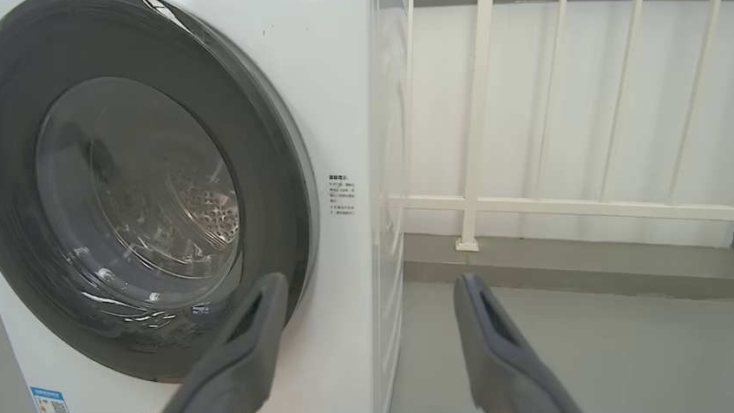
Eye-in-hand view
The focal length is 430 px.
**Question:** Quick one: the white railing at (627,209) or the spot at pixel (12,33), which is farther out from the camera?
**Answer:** the white railing at (627,209)

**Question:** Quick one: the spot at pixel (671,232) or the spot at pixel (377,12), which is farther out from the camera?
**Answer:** the spot at pixel (671,232)

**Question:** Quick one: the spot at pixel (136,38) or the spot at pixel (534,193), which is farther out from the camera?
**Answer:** the spot at pixel (534,193)

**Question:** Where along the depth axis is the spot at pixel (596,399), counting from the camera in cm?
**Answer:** 84.0 centimeters

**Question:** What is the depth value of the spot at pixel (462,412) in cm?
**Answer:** 80.5 centimeters

